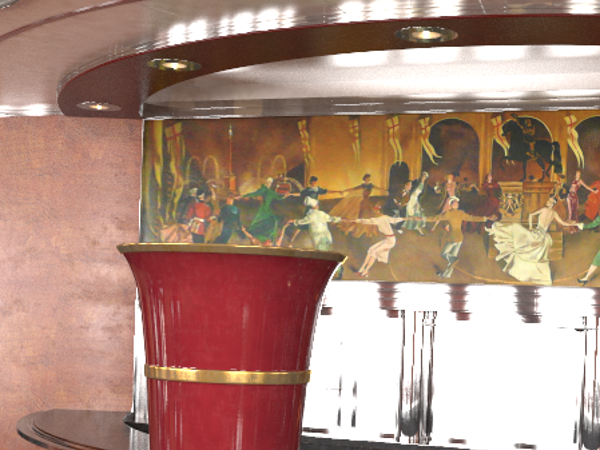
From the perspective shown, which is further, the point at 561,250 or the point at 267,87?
the point at 267,87

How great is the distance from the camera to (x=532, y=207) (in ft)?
29.6

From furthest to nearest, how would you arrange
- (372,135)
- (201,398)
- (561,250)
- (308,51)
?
(372,135) → (561,250) → (308,51) → (201,398)

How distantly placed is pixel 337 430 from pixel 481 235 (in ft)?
6.56

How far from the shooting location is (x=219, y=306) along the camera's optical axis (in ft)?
6.08

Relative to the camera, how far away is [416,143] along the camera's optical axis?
30.9 ft

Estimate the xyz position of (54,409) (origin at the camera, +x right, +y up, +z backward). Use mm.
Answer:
(-2091, -1566, -9984)

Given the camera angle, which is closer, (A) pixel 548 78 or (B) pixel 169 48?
(B) pixel 169 48

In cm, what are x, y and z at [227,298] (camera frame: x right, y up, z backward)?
(-11, -12, -185)

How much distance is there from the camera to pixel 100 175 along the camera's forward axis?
10195 millimetres

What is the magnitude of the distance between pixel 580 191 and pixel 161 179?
3.52 meters

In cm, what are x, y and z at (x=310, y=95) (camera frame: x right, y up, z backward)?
(9, 104, -969)

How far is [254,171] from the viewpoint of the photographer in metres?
9.88

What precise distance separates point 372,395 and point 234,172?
2176mm

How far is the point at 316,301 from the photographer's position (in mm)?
1947

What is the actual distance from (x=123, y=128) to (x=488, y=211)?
3.22 meters

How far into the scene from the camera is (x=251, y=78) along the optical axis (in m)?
9.63

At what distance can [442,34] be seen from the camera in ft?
22.3

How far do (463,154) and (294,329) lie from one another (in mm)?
7502

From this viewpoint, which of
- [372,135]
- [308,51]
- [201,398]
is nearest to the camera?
[201,398]

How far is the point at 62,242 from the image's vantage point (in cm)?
1015

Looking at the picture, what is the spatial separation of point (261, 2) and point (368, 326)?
3776 mm

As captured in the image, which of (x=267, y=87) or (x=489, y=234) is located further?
(x=267, y=87)
